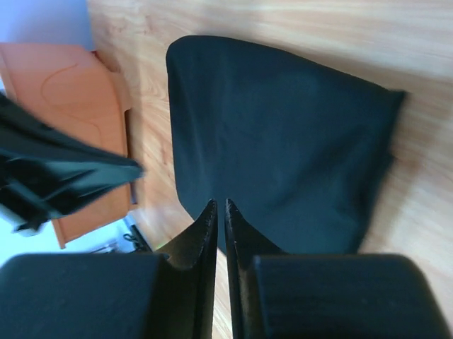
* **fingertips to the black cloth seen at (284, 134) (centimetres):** 7.3
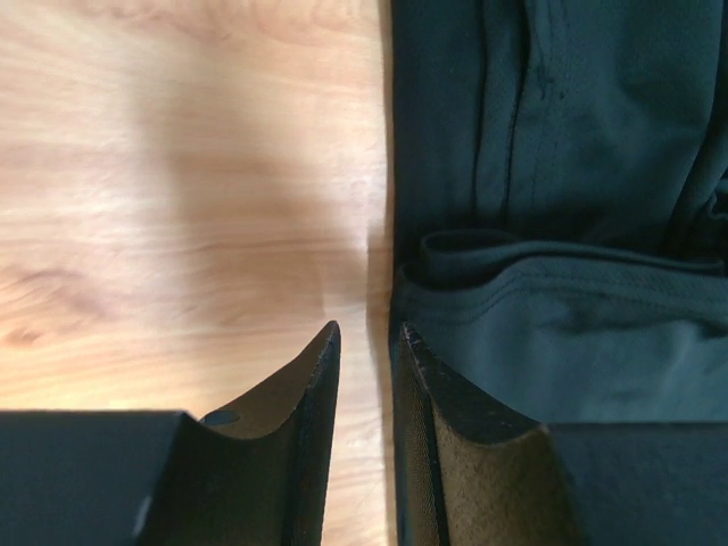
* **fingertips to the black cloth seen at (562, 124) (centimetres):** 9.2
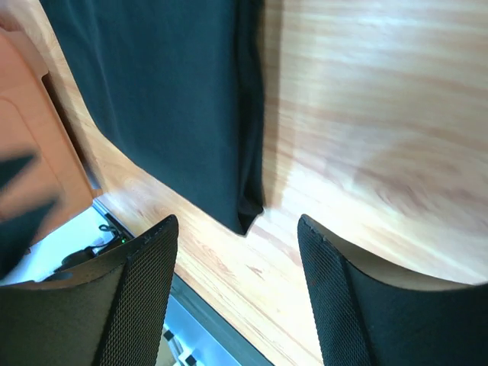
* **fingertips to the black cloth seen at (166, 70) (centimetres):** 10.3
